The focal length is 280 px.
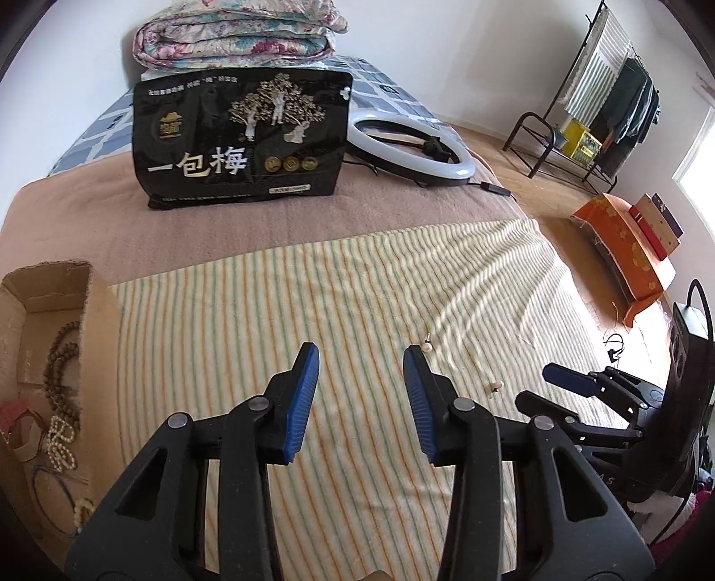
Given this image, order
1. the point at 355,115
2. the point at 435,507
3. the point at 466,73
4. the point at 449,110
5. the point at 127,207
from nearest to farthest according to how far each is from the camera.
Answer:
the point at 435,507
the point at 127,207
the point at 355,115
the point at 466,73
the point at 449,110

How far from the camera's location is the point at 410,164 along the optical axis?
352 millimetres

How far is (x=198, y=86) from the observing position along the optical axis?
0.603 feet

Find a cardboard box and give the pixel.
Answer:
(96, 313)

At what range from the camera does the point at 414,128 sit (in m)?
0.50

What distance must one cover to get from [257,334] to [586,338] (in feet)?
1.40

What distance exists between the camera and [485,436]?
2.37 inches

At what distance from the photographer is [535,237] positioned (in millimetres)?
387

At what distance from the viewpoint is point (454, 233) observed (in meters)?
0.34

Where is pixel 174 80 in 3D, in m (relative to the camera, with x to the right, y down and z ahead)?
(-0.180, -0.197, 0.167)

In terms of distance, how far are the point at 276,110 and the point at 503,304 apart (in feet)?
1.06

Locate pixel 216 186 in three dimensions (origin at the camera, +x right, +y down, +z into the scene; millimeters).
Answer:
(-154, -103, 258)

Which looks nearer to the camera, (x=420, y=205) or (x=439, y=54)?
(x=420, y=205)

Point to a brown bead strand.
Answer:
(60,358)

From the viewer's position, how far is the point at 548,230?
43.85 inches

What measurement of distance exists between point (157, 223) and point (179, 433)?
0.28 metres

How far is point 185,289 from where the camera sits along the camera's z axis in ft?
0.69

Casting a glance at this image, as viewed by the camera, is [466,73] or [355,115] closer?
[355,115]

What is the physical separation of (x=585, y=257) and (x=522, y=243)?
1250 mm
